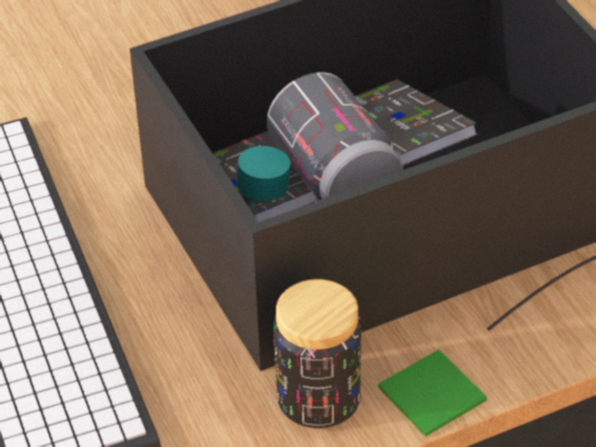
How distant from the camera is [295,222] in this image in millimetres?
1444

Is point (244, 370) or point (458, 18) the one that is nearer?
point (244, 370)

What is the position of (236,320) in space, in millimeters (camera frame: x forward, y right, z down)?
(1568, -54, 85)

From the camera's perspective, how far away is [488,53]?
179.7 cm

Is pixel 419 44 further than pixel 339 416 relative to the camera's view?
Yes

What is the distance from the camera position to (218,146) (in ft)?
5.619

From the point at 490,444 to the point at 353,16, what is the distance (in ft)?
3.206

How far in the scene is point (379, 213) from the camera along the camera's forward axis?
4.869 feet

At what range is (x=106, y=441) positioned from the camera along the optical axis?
1477 mm

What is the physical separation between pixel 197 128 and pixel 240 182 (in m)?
0.167

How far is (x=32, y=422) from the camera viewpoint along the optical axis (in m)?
1.494

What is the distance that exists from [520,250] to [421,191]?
158 mm

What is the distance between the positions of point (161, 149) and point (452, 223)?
0.273 m

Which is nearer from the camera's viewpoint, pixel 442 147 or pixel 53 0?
pixel 442 147

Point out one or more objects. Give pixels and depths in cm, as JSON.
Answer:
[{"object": "tile", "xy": [432, 392], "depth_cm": 152.2}, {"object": "cylinder", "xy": [263, 173], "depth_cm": 152.1}]

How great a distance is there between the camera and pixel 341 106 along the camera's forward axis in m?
1.535

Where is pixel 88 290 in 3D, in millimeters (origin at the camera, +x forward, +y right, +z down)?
(1603, -188, 59)

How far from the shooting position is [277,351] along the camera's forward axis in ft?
4.798
